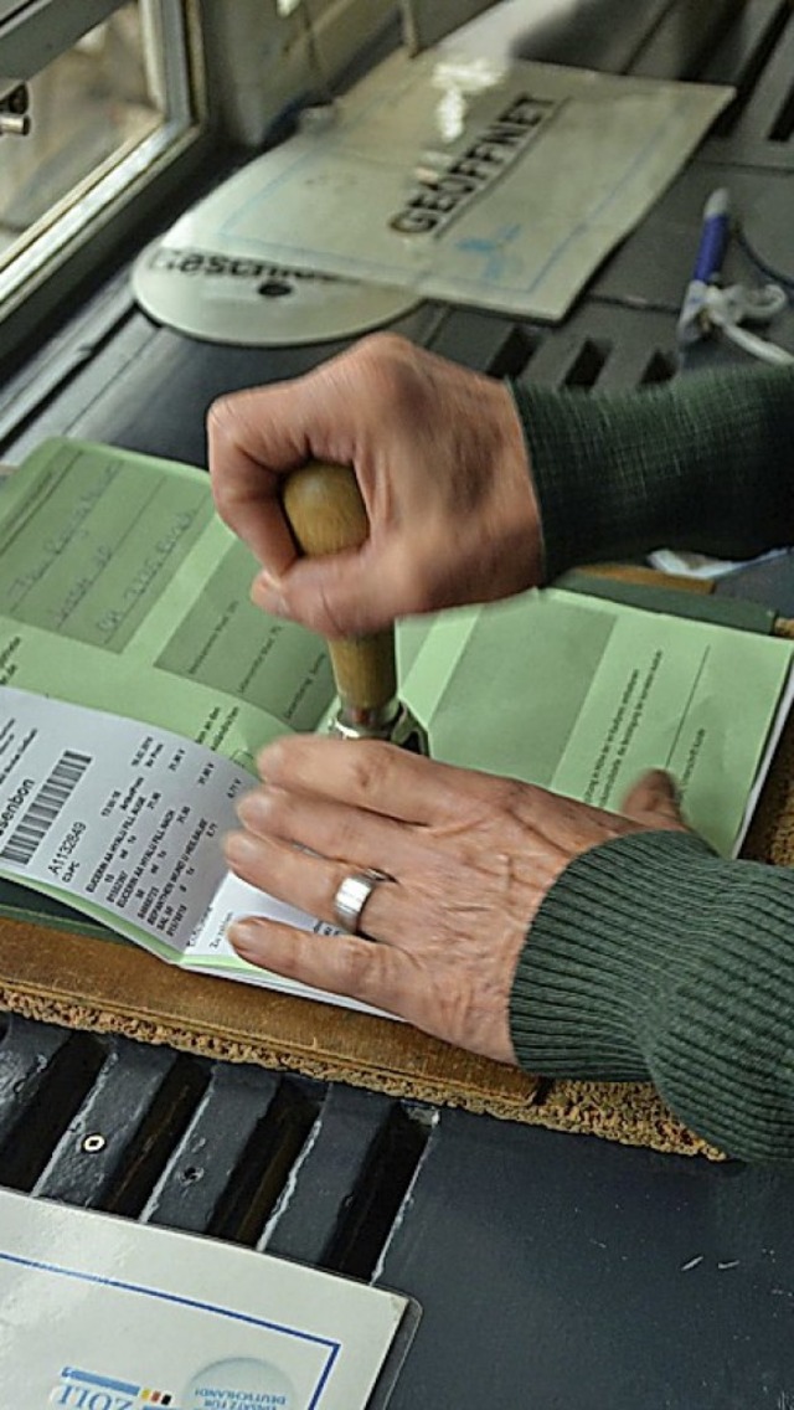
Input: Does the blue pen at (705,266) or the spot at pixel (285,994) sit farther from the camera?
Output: the blue pen at (705,266)
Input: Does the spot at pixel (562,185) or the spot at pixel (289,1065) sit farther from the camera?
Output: the spot at pixel (562,185)
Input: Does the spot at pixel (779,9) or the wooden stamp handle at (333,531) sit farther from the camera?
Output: the spot at pixel (779,9)
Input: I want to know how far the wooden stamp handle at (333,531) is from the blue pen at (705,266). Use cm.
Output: 46.3 cm
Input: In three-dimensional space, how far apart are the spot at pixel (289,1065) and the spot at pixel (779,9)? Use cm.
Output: 100.4 cm
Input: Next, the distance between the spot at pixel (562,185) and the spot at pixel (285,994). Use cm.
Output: 64.6 cm
